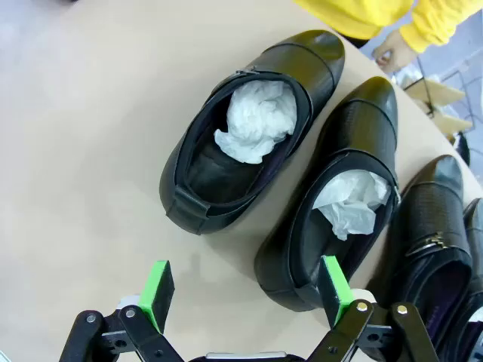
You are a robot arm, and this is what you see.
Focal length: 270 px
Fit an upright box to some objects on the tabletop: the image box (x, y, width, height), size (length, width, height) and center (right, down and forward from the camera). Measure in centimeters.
- black leather shoe: [254, 77, 145, 234], [25.8, 7.3, 9.2], [9.5, -1.3, 23.3] cm

